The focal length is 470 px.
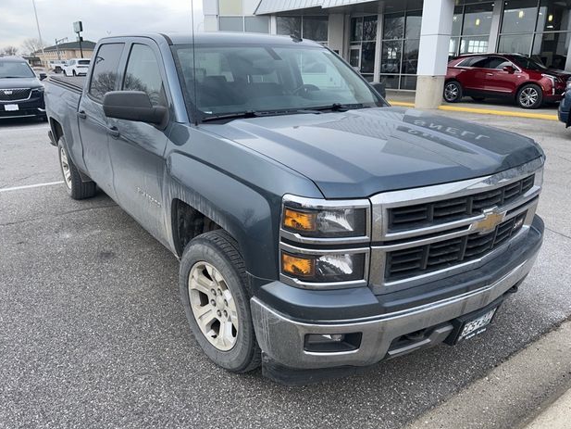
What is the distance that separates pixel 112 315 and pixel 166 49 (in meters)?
1.86

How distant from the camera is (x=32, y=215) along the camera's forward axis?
5346mm

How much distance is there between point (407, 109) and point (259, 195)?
6.39 feet

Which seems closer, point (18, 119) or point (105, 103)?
point (105, 103)

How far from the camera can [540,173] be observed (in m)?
2.80

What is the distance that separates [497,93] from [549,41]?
4669mm

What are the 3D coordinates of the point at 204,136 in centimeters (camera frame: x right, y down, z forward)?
(-44, -43, 260)

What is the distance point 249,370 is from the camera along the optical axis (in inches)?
101

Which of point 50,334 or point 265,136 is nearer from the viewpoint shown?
point 265,136

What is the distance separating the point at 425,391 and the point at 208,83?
7.57ft

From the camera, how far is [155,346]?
295 cm

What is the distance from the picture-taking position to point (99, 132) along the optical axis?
13.2 feet

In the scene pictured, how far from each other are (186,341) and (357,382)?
1104 millimetres

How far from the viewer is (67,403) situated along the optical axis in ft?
8.03

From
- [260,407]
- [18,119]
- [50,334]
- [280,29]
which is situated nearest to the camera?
[260,407]

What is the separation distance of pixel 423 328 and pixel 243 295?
0.86m

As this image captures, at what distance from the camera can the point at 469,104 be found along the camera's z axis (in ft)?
55.3

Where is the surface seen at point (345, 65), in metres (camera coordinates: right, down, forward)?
(0.53, -1.31, 4.14)

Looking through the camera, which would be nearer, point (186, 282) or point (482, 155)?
point (482, 155)

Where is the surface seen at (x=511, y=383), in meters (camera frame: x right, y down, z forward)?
(1.27, 0.95, 2.64)

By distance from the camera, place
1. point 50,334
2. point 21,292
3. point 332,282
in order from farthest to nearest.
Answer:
1. point 21,292
2. point 50,334
3. point 332,282

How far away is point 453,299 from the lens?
2178 millimetres

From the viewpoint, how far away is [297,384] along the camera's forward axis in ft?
7.36
